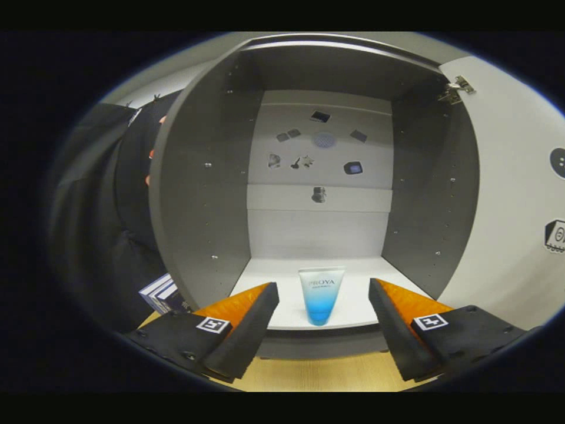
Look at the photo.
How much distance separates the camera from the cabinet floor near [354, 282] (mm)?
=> The depth is 372 mm.
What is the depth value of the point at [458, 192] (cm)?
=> About 20.7 cm from the camera.
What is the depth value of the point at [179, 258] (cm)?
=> Somewhere near 19.3 cm.
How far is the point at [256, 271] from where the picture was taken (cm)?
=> I'd say 44.3 cm.
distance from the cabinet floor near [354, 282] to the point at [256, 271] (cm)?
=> 22.9 cm or so.
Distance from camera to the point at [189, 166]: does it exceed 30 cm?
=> No
